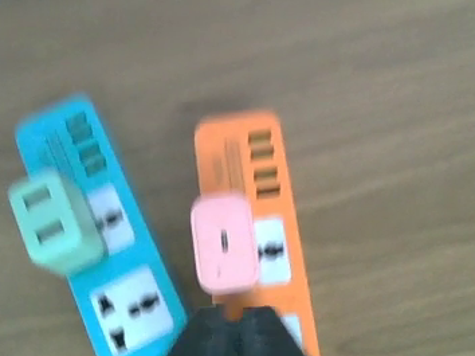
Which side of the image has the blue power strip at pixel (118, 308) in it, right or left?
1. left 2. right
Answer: 1
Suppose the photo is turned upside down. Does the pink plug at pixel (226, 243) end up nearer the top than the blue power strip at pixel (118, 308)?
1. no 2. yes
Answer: 1
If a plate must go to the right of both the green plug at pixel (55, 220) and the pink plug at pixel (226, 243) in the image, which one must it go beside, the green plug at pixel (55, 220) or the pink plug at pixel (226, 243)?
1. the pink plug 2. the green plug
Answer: 1
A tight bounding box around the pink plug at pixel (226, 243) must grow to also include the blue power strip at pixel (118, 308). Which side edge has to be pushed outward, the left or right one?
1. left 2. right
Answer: 1
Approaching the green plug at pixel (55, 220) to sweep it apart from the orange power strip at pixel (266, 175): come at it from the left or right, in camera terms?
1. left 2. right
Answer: 2
